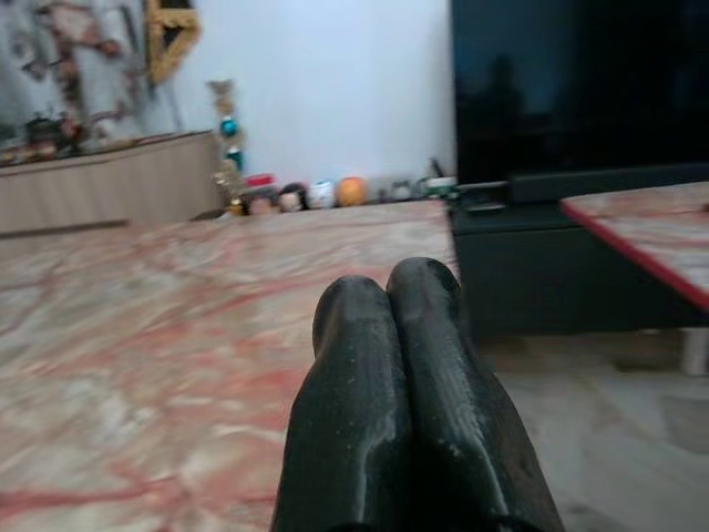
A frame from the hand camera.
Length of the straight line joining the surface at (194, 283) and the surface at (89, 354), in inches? ~7.3 in
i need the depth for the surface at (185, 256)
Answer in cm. It's roughly 76.8 cm from the lens.
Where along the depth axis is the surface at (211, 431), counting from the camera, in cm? Maybe 33.6 cm.
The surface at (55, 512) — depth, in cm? 28.2 cm, roughly.
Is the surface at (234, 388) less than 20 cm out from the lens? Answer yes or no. No.
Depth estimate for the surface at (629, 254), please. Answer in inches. I'd say 22.7 in.
